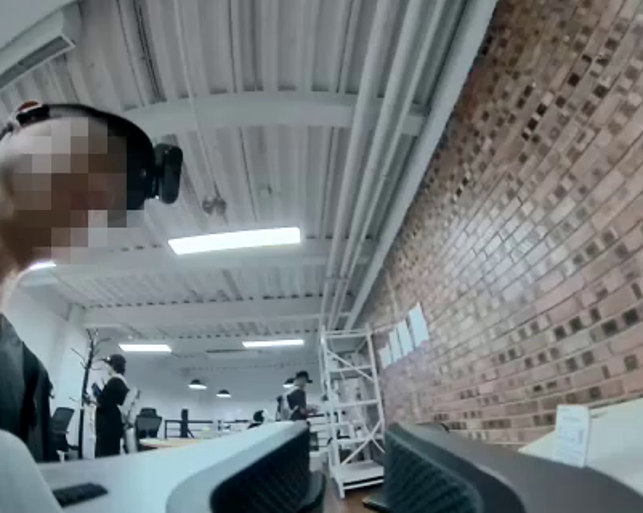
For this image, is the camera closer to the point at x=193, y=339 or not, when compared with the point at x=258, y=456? nope
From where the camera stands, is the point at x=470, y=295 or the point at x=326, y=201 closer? the point at x=470, y=295
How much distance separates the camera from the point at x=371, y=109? 5.0 ft
